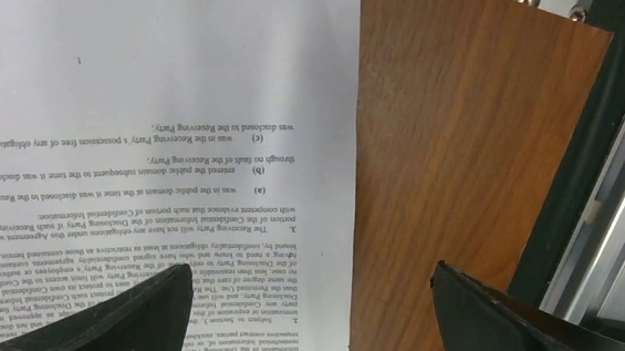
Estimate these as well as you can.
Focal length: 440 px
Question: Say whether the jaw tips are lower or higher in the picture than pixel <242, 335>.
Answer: higher

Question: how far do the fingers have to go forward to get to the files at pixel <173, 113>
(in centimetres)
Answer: 6.1

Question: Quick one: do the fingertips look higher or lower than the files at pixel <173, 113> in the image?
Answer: lower

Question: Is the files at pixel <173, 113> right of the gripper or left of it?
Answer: left

